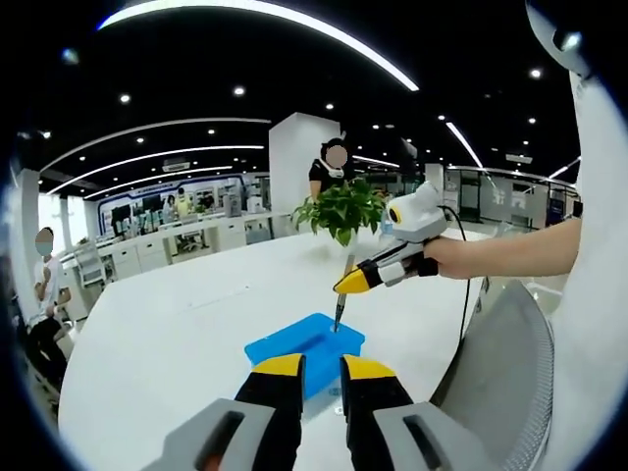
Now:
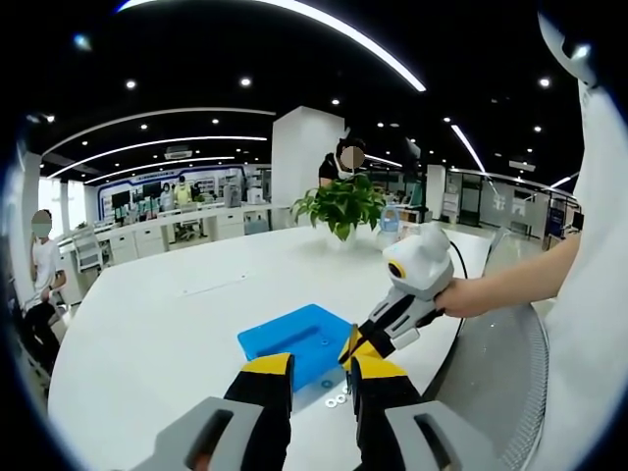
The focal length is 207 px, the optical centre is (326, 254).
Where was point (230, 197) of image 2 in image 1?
[230, 207]
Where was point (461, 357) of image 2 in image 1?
[468, 357]
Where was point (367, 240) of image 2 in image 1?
[369, 244]
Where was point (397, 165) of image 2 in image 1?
[395, 166]
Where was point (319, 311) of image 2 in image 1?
[324, 320]
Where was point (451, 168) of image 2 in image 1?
[449, 165]
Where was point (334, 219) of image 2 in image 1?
[334, 225]
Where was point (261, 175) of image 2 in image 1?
[260, 183]
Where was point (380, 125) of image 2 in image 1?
[375, 127]
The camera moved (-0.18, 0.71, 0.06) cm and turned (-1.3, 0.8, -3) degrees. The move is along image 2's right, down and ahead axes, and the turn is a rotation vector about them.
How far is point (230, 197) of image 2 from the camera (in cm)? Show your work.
In image 1: (230, 207)
Lens distortion: too large to triangulate
Depth by eye ≈ 312.1 cm
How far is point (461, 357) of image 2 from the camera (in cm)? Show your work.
In image 1: (468, 357)
Lens distortion: too large to triangulate
Depth by eye ≈ 28.9 cm
